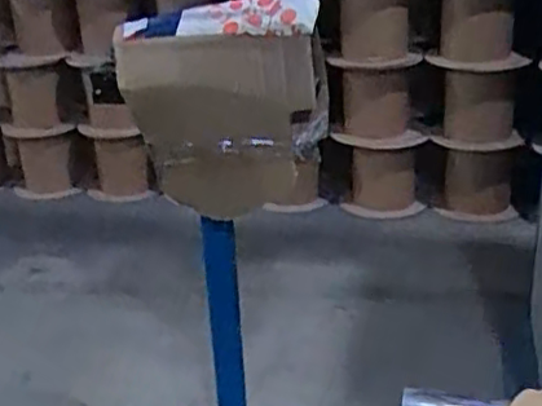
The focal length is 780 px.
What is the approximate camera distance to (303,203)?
2.987 metres

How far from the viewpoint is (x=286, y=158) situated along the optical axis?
4.407 feet

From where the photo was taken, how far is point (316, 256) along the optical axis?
2744 mm

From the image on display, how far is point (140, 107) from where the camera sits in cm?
131.7

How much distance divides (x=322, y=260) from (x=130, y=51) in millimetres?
1569

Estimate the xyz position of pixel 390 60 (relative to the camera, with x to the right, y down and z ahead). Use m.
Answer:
(0.435, -0.524, 2.877)

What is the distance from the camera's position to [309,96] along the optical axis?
129.4 centimetres

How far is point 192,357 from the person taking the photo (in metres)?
2.291

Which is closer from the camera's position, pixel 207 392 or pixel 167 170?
pixel 167 170

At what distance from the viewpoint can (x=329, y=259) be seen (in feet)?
8.946

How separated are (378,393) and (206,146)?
1078 millimetres

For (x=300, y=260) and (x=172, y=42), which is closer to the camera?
(x=172, y=42)

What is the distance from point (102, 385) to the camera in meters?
2.310

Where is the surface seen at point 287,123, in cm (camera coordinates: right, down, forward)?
(2.8, -13.5, 132.0)

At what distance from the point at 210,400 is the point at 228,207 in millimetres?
881

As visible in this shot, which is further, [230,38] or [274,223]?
[274,223]

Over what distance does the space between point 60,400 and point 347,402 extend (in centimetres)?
85.4

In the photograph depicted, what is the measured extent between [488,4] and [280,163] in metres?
1.673

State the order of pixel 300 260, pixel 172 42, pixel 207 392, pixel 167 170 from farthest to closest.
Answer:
pixel 300 260 > pixel 207 392 > pixel 167 170 > pixel 172 42

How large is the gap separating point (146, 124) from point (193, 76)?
5.03 inches

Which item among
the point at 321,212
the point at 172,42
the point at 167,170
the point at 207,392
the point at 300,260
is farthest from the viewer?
the point at 321,212

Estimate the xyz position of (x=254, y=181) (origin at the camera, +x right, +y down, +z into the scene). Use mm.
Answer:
(-30, -37, 1360)

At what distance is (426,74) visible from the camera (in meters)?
2.869
